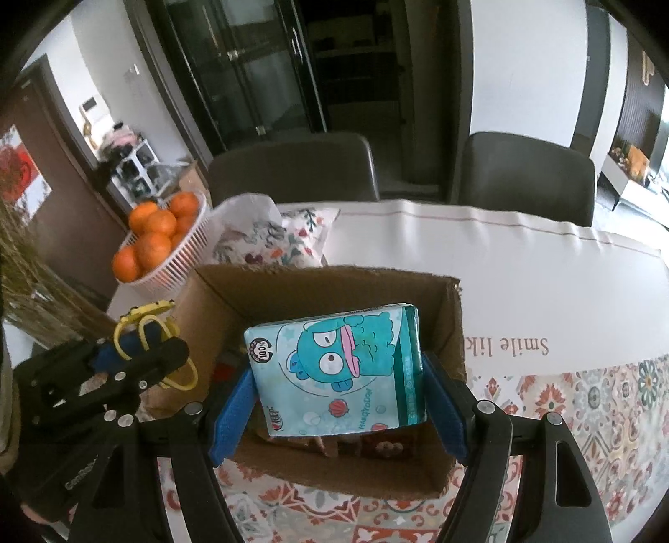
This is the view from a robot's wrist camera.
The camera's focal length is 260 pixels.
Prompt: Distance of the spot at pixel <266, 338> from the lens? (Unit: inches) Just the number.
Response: 4

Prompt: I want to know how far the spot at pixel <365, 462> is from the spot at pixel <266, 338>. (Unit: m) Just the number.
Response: 0.17

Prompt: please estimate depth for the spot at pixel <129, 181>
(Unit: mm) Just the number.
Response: 1205

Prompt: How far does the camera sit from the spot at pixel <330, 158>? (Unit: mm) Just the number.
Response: 422

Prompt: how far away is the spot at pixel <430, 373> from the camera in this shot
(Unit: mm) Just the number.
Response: 92

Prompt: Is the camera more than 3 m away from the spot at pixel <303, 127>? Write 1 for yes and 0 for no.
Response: 0

